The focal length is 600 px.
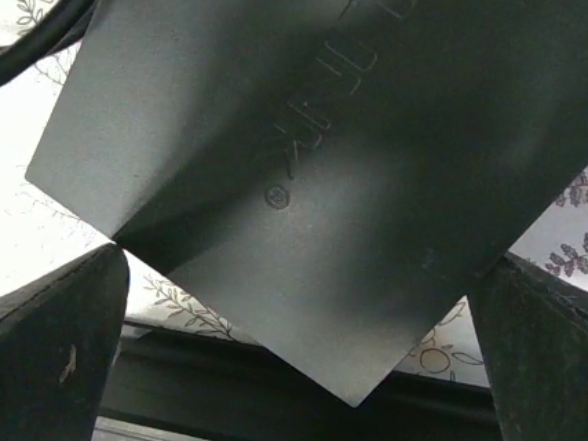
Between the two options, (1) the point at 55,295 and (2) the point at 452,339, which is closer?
(1) the point at 55,295

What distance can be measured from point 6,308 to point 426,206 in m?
0.08

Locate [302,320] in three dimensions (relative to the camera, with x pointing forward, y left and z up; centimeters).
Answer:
(14.2, -0.2, -2.3)

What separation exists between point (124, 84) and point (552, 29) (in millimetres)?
87

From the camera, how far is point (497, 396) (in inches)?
5.15

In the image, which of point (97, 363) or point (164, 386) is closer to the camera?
point (97, 363)

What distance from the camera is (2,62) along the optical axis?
11.2 centimetres

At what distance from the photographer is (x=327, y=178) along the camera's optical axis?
0.13 m

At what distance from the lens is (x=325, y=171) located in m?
0.12

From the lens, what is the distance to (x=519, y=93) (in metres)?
0.11

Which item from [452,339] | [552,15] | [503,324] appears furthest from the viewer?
[452,339]

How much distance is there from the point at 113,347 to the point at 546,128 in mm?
105

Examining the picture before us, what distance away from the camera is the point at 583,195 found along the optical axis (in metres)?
0.14

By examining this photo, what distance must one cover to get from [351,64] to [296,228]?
3.8 centimetres

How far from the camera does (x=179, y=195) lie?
5.37 inches

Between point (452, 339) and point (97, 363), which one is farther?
point (452, 339)

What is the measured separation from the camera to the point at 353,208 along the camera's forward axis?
127mm

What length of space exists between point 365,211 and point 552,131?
4.0 cm

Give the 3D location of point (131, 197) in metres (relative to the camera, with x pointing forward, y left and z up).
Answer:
(0.140, 0.038, 0.005)

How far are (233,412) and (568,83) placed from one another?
0.372 ft

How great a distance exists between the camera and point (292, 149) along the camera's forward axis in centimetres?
12.5

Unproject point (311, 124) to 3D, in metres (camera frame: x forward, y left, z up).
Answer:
(0.122, -0.004, 0.020)

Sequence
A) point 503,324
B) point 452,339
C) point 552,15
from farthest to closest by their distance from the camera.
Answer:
point 452,339 → point 503,324 → point 552,15
